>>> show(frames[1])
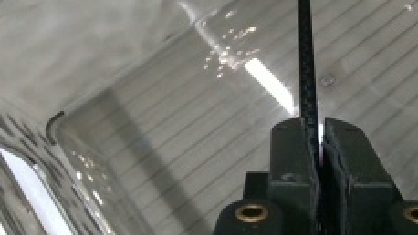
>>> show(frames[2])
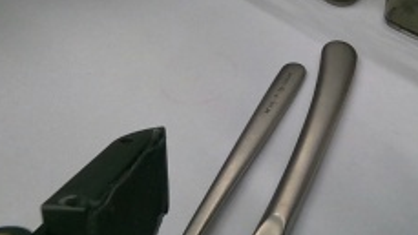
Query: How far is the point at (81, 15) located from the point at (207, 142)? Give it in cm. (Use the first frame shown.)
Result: approximately 8.1 cm
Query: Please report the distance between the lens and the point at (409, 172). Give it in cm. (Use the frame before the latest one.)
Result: approximately 17.3 cm
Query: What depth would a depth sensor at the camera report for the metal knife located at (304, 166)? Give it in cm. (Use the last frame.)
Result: approximately 15.5 cm
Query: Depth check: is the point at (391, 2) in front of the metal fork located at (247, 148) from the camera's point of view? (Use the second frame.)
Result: no
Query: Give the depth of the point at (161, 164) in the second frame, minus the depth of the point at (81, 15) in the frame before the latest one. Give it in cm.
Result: -9.3 cm
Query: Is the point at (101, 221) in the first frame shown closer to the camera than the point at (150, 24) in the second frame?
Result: yes
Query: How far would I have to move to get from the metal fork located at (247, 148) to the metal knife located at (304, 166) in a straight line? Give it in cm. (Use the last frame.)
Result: approximately 2.5 cm
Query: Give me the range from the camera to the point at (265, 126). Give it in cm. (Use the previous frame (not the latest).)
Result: approximately 19.7 cm
